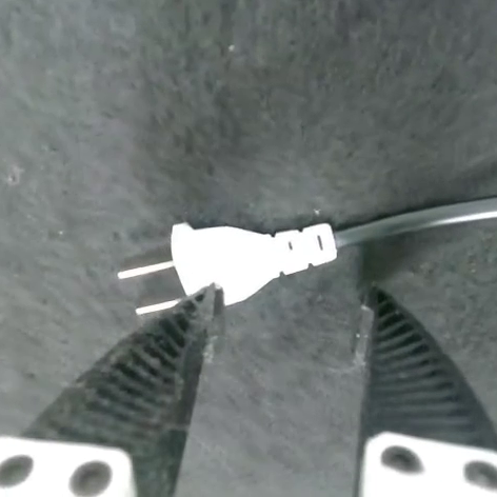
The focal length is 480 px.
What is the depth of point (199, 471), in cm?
16.2
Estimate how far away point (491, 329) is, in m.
0.127
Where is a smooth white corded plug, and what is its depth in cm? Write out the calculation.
Location: (239, 260)
Edge pixels: (119, 273), (335, 251)
Size in pixels = sqrt((335 - 119)**2 + (273 - 251)**2) = 217 px
Physical size ~ 5.4 cm
Distance = focal length * physical size / size in pixels = 480 * 5.4 / 217 = 11.9 cm
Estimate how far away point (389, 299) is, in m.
0.116
